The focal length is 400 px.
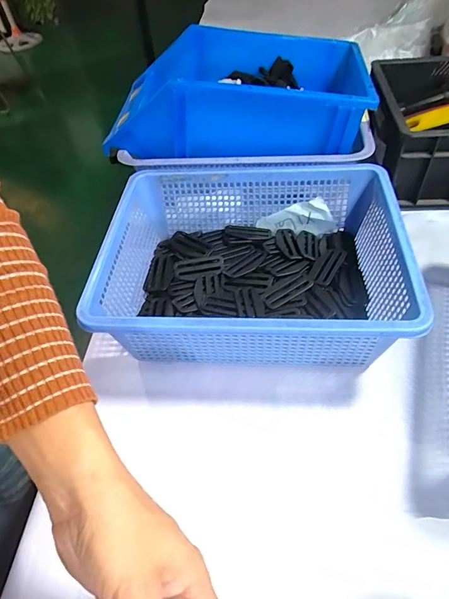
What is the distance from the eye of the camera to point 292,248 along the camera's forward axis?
499mm

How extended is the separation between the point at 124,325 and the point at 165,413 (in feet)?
0.365

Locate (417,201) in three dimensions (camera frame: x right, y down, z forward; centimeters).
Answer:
(28.7, -14.5, 59.0)

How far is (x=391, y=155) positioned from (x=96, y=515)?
58.4cm

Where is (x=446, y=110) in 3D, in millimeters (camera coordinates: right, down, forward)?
(380, -325, 682)

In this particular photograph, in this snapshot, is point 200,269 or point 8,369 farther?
point 200,269

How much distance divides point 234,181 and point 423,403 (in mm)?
322

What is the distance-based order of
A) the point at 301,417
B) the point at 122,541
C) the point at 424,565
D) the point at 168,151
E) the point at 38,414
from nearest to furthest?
the point at 122,541
the point at 38,414
the point at 424,565
the point at 301,417
the point at 168,151

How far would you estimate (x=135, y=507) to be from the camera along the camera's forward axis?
0.211 m

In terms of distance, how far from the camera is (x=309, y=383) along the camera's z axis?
0.404m

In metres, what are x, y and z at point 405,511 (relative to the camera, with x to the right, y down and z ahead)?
(0.148, 0.173, 0.324)

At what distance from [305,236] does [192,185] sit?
6.49 inches

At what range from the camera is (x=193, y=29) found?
64.0 cm

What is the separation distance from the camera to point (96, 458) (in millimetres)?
217

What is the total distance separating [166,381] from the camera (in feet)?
1.368

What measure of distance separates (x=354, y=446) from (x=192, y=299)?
0.225 m

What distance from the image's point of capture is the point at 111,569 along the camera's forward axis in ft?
0.623

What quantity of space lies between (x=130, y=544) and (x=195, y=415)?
7.68 inches

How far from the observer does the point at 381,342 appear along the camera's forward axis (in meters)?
0.351

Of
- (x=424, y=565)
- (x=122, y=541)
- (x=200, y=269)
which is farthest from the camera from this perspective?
(x=200, y=269)

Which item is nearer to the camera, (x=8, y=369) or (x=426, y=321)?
(x=8, y=369)

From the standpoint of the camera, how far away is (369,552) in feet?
1.015

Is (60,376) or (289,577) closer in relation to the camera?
(60,376)
